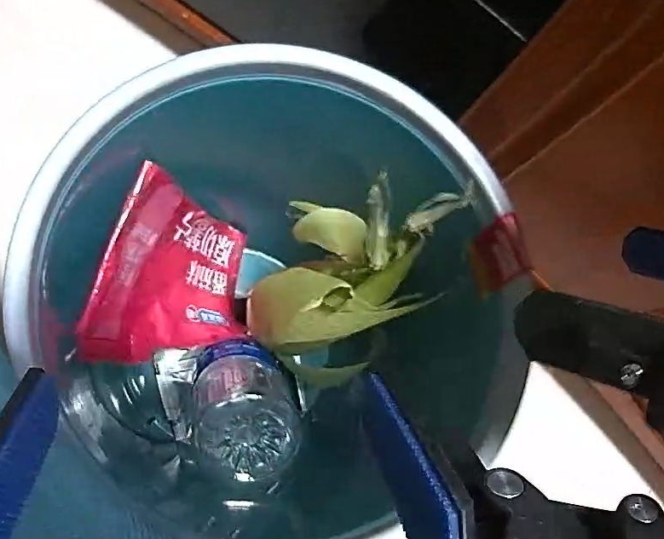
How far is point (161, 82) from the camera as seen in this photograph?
21.3 cm

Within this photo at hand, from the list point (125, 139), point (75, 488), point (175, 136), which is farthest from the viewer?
point (175, 136)

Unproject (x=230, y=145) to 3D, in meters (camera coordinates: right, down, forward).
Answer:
(-0.055, -0.069, 0.283)

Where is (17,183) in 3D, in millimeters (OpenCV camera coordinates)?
(-410, -114, 595)

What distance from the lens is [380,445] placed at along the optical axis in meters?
0.109

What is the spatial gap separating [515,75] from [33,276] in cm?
37.4

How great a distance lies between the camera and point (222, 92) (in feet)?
0.789

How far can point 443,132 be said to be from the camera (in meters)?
0.251

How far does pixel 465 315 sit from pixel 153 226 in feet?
0.603

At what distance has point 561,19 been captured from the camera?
318mm

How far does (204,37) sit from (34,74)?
0.894 feet

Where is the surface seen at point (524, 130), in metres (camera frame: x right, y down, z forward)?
(0.174, -0.117, 0.430)

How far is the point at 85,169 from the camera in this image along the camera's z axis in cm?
20.9

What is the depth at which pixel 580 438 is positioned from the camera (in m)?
0.736

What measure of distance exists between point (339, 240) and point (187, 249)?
0.375 feet

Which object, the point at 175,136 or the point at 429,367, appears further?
the point at 429,367

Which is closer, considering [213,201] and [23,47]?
[213,201]

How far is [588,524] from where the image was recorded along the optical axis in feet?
0.251

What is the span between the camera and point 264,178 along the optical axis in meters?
0.324

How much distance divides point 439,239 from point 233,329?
0.606 ft

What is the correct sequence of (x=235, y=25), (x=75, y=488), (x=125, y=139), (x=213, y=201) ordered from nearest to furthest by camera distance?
1. (x=75, y=488)
2. (x=125, y=139)
3. (x=213, y=201)
4. (x=235, y=25)

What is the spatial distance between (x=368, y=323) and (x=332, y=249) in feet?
0.158

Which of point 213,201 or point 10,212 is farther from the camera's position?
point 10,212
